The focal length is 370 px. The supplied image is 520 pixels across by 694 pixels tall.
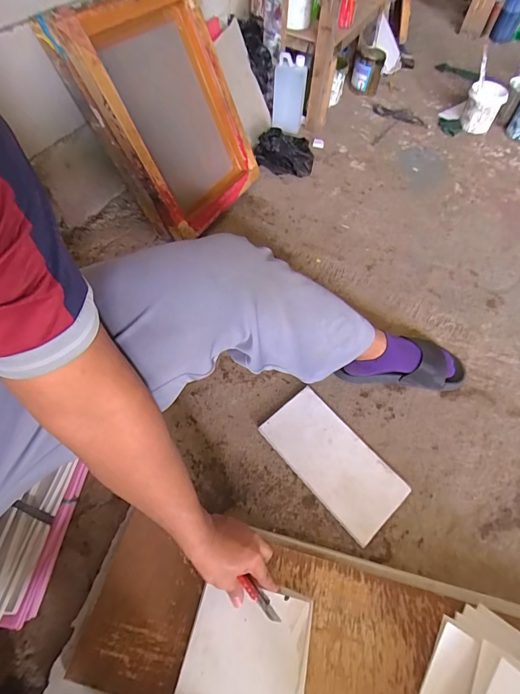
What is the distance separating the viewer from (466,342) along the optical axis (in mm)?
840

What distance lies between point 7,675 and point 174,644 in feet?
0.753

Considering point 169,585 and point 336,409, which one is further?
point 336,409

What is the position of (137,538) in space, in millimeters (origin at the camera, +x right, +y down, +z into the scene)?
(-190, 302, 618)

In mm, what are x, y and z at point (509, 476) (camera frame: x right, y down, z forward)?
(473, 245, 687)

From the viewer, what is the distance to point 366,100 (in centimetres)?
132.4

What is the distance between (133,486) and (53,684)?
34.8cm

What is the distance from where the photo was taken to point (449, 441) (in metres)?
0.726

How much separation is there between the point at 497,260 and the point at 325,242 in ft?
1.511

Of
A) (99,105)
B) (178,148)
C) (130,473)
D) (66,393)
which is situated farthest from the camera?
(178,148)

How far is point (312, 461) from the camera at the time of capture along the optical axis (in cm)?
68.7

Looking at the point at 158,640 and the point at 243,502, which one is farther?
the point at 243,502

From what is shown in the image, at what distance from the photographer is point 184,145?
0.975 m

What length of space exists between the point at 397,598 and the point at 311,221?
0.863 metres

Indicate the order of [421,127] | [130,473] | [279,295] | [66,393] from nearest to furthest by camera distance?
[66,393] → [130,473] → [279,295] → [421,127]

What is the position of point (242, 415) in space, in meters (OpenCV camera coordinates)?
(-0.032, 0.135, 0.753)

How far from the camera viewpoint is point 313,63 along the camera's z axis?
1.050 meters

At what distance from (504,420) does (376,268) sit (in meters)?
0.458

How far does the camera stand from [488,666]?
47.5 centimetres

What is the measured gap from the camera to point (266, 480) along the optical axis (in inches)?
27.00

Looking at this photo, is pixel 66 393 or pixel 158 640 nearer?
pixel 66 393

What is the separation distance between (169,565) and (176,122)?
97.3 centimetres

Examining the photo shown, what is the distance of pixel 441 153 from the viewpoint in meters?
1.194
